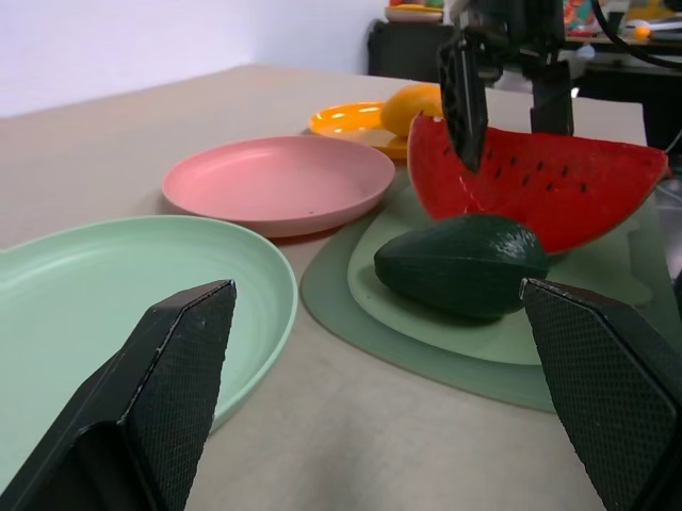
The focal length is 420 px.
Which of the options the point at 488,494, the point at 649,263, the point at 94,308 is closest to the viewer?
the point at 488,494

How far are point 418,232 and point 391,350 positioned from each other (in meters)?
0.06

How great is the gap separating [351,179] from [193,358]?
1.033ft

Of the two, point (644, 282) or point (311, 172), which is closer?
point (644, 282)

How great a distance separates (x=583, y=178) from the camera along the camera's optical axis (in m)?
0.24

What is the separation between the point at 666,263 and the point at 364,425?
23.4 centimetres

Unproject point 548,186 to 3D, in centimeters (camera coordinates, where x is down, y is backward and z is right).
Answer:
(-4.4, -25.0, 12.4)

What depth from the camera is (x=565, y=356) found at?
8.3 cm

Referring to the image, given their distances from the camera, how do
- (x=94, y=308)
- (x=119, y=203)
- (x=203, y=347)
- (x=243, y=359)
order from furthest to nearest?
(x=119, y=203) → (x=94, y=308) → (x=243, y=359) → (x=203, y=347)

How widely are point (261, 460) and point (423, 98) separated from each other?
409mm

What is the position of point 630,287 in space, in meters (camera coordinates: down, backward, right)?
(0.017, -0.244, 0.171)

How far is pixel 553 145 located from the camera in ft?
0.81

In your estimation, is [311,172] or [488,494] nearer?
[488,494]

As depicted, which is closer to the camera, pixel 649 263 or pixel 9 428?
pixel 9 428

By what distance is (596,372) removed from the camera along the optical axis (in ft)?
0.24

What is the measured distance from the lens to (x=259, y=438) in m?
0.17

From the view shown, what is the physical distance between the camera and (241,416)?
0.18m

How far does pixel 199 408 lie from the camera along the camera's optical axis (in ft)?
0.26

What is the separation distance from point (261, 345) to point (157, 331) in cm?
13.6

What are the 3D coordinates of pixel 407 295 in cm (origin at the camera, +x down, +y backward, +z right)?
(1.9, -22.8, 3.6)

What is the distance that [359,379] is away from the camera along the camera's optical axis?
19.5 centimetres

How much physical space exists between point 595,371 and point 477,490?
10.2 cm

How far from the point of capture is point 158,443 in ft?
0.21
